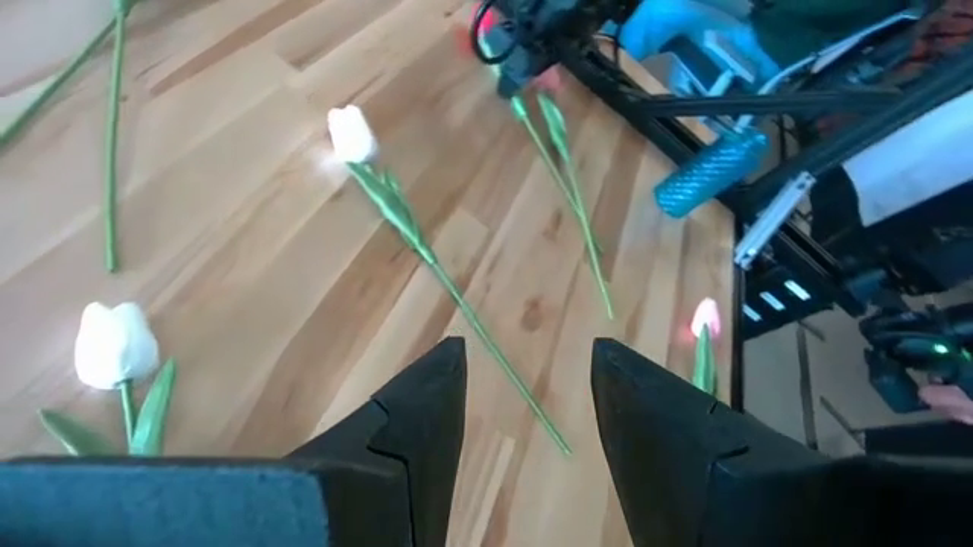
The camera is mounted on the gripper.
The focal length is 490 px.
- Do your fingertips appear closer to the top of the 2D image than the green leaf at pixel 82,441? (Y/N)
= Y
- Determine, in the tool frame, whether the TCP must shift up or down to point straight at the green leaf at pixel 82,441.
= down
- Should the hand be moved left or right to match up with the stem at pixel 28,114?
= left
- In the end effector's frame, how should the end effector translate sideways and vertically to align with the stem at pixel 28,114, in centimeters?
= left: 29.4, up: 4.7
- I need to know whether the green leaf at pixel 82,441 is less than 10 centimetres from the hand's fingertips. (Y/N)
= N
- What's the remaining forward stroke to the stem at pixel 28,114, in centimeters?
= 21.7
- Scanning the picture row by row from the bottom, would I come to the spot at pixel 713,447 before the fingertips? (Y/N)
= Y
